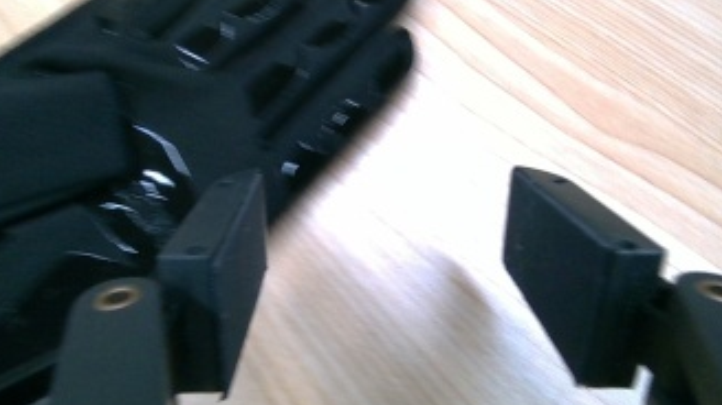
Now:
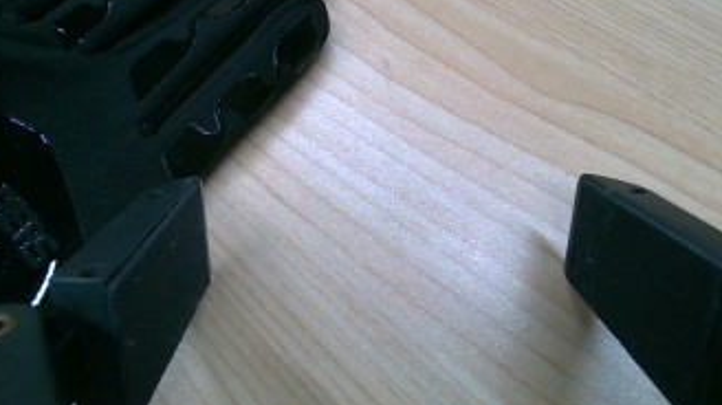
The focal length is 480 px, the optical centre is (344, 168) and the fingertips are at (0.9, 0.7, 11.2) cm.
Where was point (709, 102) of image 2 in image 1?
out of view
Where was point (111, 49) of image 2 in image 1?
[228, 69]
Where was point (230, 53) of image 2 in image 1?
[330, 78]
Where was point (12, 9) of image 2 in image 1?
[138, 27]
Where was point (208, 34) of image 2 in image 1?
[311, 60]
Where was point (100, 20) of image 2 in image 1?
[216, 42]
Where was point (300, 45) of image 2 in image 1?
[389, 73]
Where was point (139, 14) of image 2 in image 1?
[249, 37]
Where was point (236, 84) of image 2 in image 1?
[337, 107]
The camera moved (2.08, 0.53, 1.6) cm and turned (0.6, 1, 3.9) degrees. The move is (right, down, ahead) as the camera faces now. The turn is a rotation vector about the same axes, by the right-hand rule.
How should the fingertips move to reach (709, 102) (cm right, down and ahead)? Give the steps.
In image 1: out of view, so can't triangulate
Estimated depth ≈ 12.5 cm
Right of the camera = (x − centre x) × depth ÷ focal length = (709 − 344) × 12.5 ÷ 480 = 9.5 cm
Down from the camera = (y − centre y) × depth ÷ focal length = (102 − 168) × 12.5 ÷ 480 = -1.7 cm
Offset = (right, down, depth) − fingertips = (9.5, -1.7, 12.5) − (0.9, 0.7, 11.2) = (8.6, -2.4, 1.3) cm
Between the fingers? no
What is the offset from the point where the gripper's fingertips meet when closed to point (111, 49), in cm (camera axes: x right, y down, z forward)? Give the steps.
In image 1: (228, 69)
Lens distortion: small
Without the rotation = (228, 69) rotated by (-0.6, -1, -3.9) degrees = (213, 82)
Disparity in x = 213 − 111 = 102 px
Pixels from centre = 213 − 344 = -131 px
Depth = (focal length × move right − pixels from centre × move ahead) ÷ disparity = (480 × 2.08 − (-131) × 1.6) ÷ 102 = (998.4 − (-209.6)) ÷ 102 = 1208 ÷ 102 = 11.8 cm
Right of the camera = (x − centre x) × depth ÷ focal length = (111 − 344) × 11.8 ÷ 480 = -5.7 cm
Down from the camera = (y − centre y) × depth ÷ focal length = (49 − 168) × 11.8 ÷ 480 = -2.9 cm
Offset = (right, down, depth) − fingertips = (-5.7, -2.9, 11.8) − (0.9, 0.7, 11.2) = (-6.6, -3.6, 0.6) cm
Between the fingers? no
